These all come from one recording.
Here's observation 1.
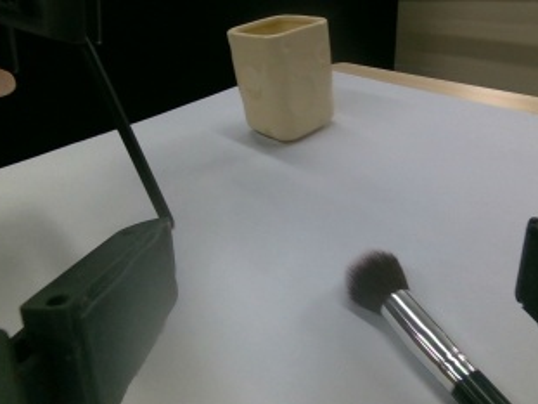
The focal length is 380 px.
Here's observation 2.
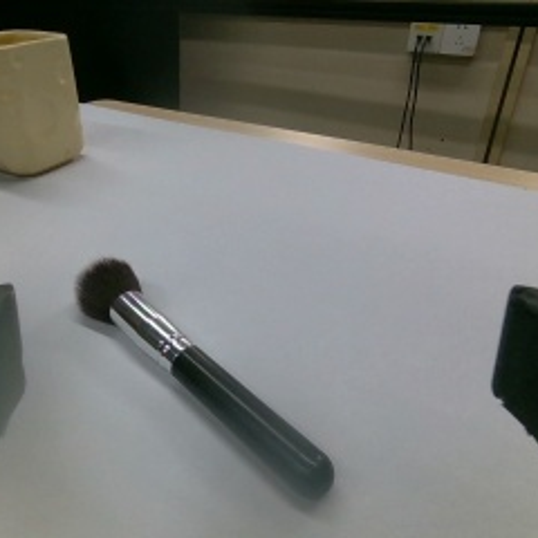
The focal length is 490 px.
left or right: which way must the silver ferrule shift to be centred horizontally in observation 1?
left
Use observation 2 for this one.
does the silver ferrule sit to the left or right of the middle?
left
